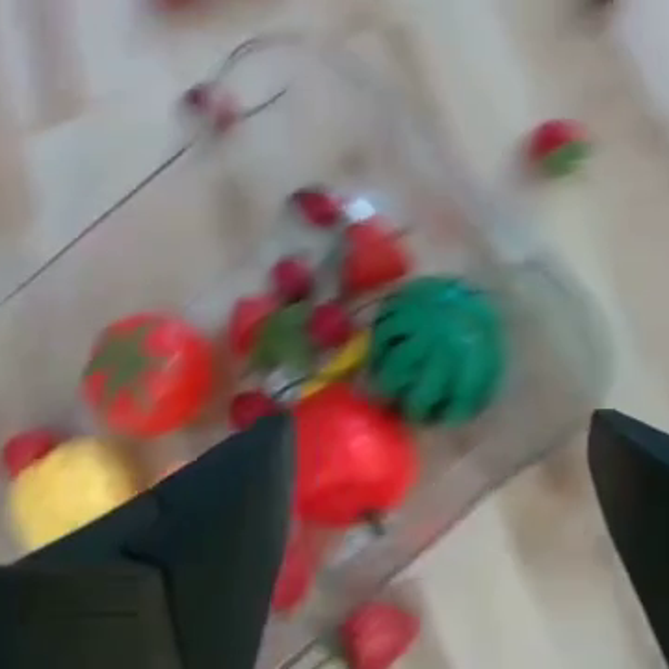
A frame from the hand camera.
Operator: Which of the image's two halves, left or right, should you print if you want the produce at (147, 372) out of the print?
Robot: right
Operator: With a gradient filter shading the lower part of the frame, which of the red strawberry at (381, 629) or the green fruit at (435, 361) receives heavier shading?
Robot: the red strawberry
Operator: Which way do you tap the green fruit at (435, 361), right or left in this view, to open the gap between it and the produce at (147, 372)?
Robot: right
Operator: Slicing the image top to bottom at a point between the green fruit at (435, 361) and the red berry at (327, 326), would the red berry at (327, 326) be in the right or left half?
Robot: left
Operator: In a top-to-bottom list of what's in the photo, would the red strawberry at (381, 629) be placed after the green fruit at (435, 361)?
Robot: yes
